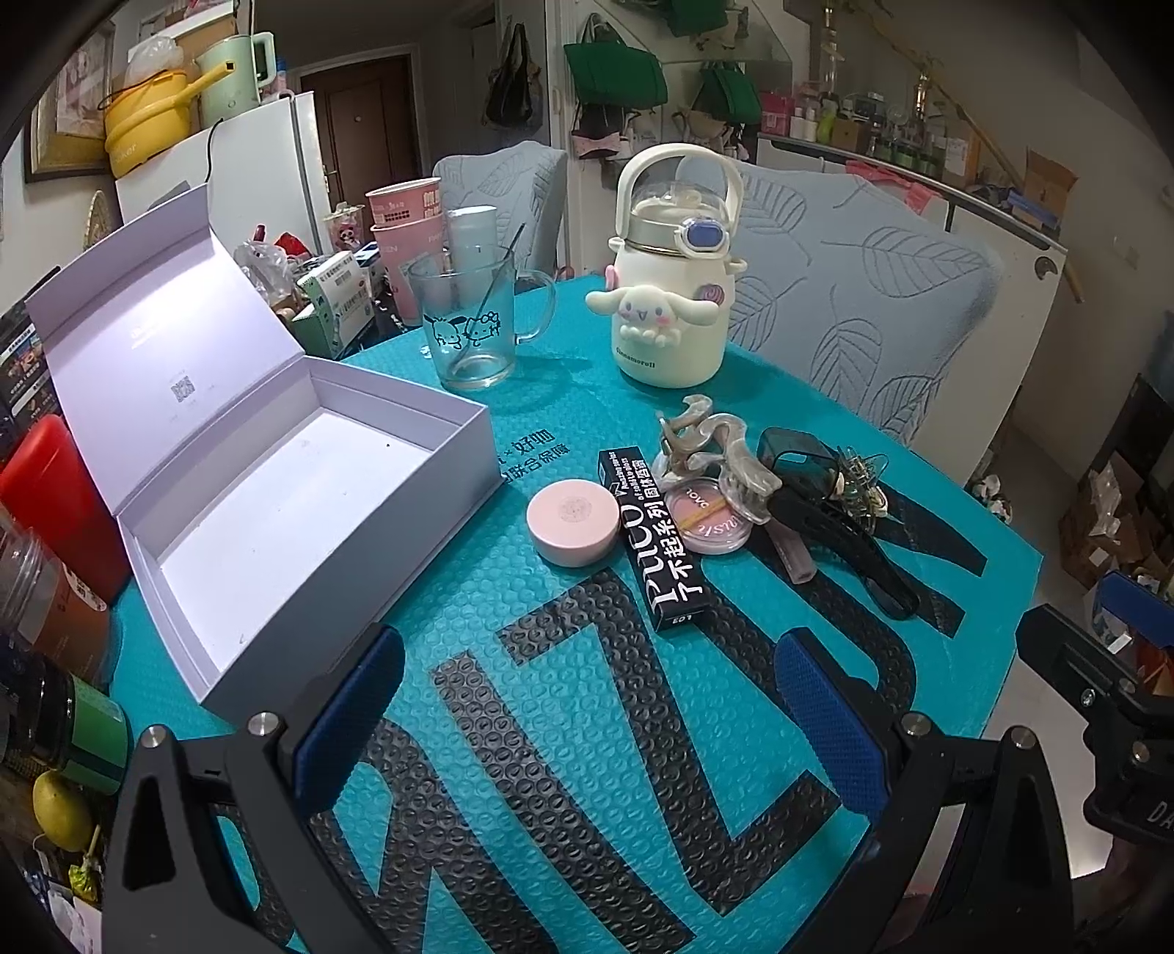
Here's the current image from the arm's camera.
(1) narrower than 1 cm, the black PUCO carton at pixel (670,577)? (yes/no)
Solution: no
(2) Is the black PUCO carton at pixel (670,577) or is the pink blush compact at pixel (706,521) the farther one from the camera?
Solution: the pink blush compact
